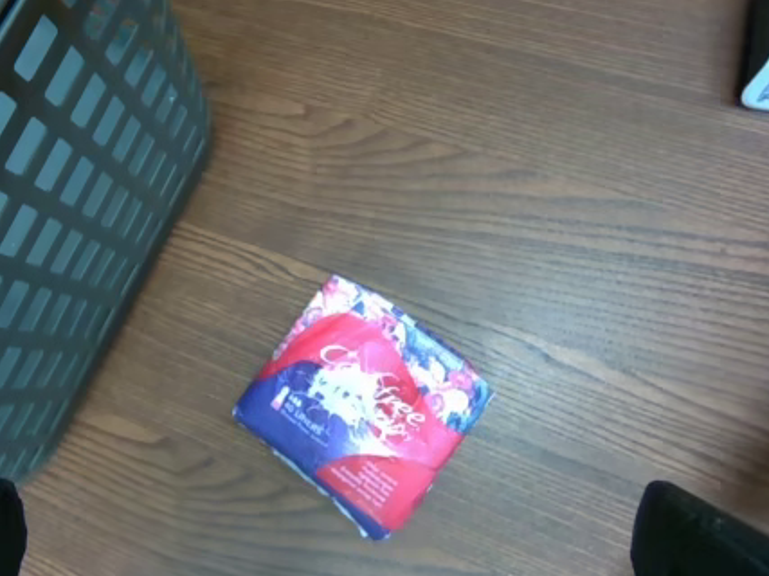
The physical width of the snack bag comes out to 5.1 inches.
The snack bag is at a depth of 14.5 inches.
